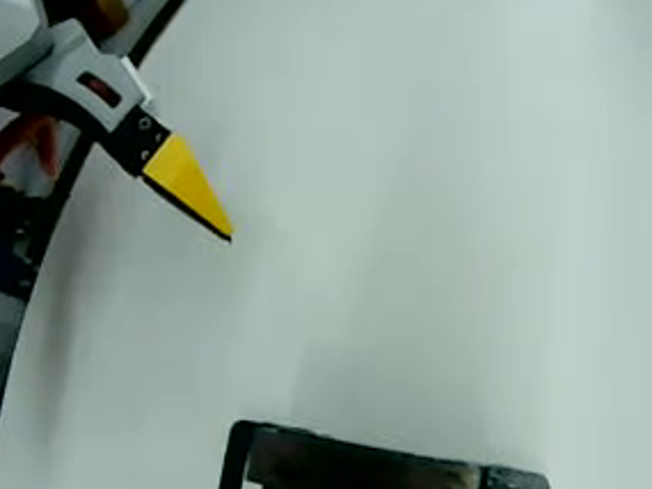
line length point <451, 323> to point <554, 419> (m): 0.061
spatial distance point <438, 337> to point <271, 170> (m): 0.132
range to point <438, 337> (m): 0.201
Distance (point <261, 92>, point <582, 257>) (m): 0.215
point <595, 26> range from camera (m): 0.268
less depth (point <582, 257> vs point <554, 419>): point <554, 419>
